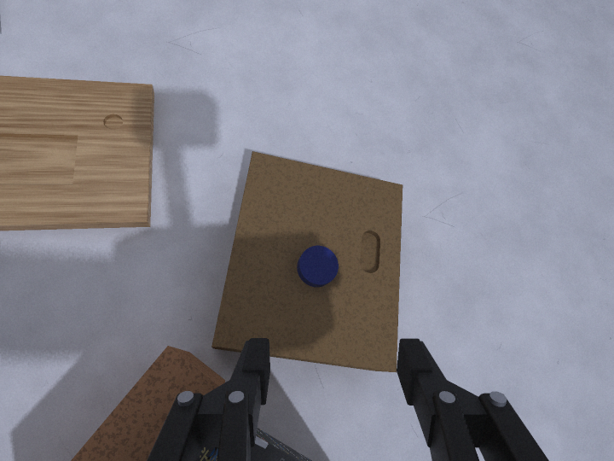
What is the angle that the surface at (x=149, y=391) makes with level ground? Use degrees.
0 deg
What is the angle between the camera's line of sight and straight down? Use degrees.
23 deg
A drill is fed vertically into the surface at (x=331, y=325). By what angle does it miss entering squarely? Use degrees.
0 deg
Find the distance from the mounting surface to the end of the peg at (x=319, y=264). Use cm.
1cm
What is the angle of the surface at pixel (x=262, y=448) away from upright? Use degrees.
38 deg
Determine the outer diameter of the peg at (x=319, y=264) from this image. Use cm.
3cm
